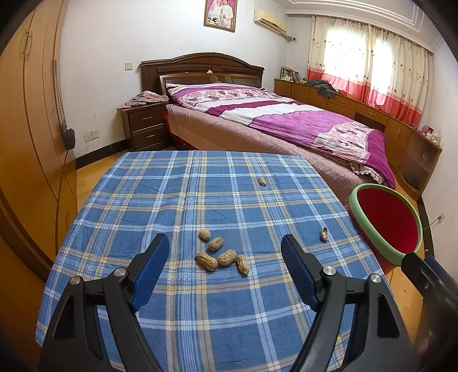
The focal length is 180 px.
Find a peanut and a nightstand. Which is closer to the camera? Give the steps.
Peanut: pixel (228, 257), depth ~ 22.1 cm
Nightstand: pixel (145, 127), depth ~ 152.1 cm
Compare the depths: 22.1 < 152.1
Closer to the camera: peanut
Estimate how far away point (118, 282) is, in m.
0.061
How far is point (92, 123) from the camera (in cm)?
135.6
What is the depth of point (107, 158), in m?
1.632
